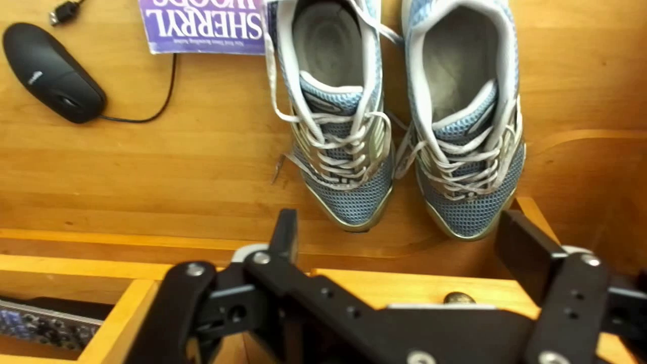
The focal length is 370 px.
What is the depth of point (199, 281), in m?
0.102
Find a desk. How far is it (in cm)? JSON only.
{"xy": [177, 172], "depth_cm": 45.6}
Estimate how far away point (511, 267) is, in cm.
14.8
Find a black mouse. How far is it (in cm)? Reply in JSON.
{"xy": [53, 73], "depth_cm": 37.0}
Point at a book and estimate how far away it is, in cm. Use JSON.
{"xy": [202, 25], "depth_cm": 31.8}
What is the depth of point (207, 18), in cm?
31.5
